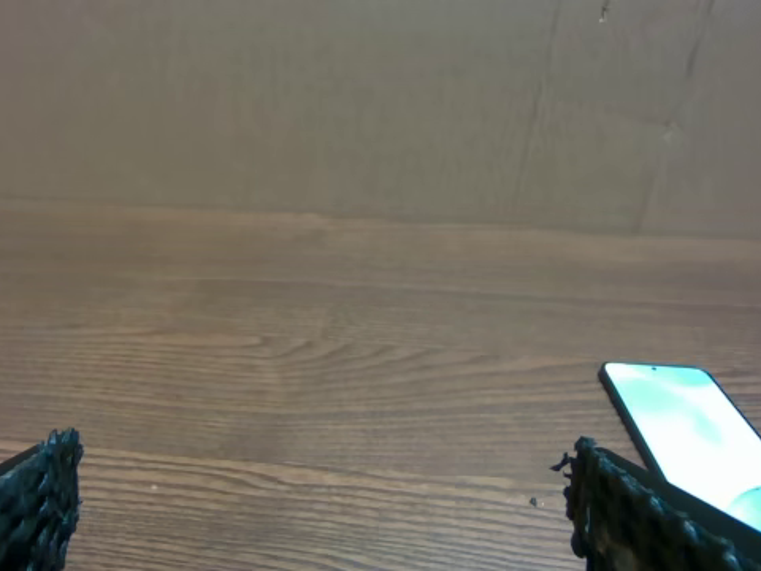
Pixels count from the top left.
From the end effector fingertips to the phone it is 314 millimetres.
